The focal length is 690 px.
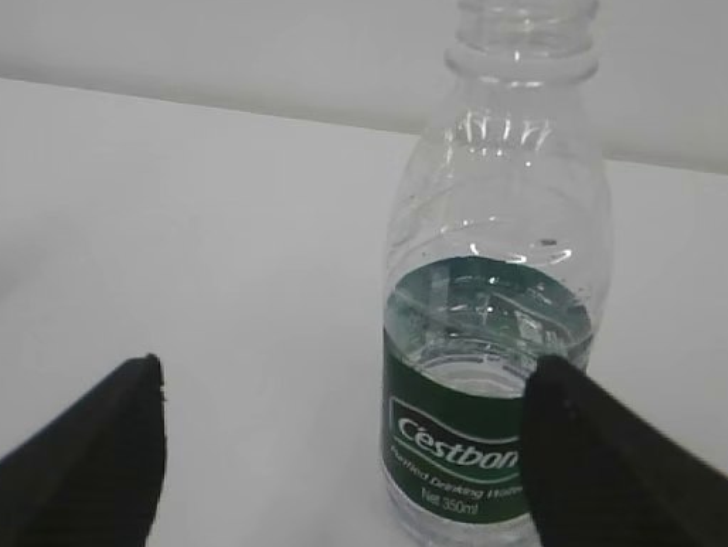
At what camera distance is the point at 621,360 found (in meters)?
0.301

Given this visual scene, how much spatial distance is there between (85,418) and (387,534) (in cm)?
16.1

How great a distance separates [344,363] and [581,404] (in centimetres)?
20.3

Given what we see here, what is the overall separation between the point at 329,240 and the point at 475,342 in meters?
0.207

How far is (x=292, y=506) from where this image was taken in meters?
0.243

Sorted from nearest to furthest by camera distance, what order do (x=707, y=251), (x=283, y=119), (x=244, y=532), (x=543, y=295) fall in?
(x=543, y=295) → (x=244, y=532) → (x=707, y=251) → (x=283, y=119)

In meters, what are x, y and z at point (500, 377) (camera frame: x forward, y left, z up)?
(0.175, -0.034, -0.026)

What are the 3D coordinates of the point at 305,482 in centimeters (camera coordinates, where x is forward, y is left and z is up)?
(25.1, 2.1, -7.4)

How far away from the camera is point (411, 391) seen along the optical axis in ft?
0.613

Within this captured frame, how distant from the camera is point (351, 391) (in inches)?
11.22

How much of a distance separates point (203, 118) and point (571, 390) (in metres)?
0.436

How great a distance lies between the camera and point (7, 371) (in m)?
0.292

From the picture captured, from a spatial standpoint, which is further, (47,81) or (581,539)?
(47,81)

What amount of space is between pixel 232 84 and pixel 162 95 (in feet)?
0.224

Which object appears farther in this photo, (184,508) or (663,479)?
(184,508)

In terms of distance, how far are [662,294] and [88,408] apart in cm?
30.0

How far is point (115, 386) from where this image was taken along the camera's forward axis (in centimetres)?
10.4

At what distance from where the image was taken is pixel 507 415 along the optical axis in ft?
0.586

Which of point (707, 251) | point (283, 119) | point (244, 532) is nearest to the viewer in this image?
point (244, 532)

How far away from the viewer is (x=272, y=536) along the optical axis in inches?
9.23

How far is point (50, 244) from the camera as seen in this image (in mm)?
367

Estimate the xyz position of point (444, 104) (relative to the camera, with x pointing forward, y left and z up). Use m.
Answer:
(0.472, -0.055, 0.116)
